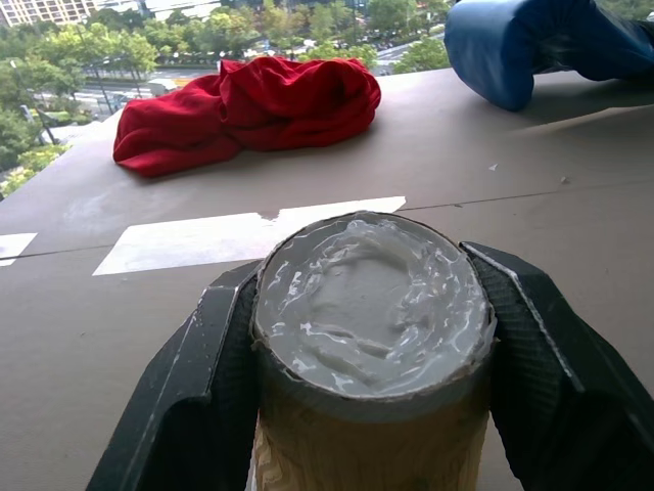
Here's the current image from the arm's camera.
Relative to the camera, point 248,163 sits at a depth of 15.7 in.
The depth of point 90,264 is 10.9 in.
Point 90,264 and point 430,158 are 11.2 in apart.
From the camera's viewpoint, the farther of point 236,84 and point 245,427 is point 236,84.
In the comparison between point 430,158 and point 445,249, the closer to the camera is point 445,249.
